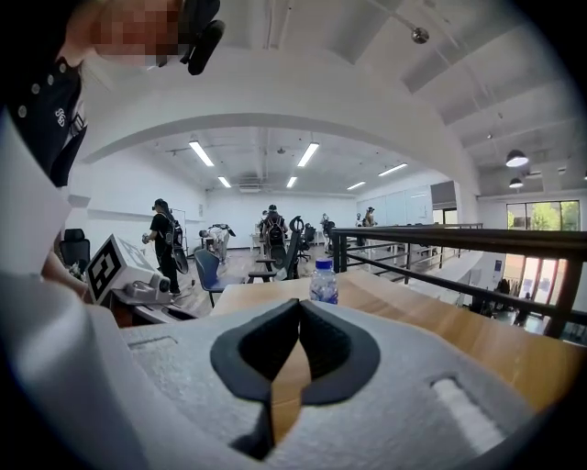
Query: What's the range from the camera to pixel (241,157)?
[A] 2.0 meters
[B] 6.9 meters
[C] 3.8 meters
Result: [C] 3.8 meters
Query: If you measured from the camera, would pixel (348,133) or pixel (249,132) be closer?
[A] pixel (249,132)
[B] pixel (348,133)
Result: [B] pixel (348,133)
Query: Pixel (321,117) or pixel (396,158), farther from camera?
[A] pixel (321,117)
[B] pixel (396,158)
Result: [B] pixel (396,158)
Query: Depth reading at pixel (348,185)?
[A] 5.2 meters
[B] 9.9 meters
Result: [A] 5.2 meters
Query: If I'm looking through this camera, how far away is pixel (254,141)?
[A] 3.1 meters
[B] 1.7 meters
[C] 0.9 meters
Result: [A] 3.1 meters
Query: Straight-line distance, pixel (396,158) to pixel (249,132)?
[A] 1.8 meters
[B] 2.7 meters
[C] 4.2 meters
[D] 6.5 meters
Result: [C] 4.2 meters
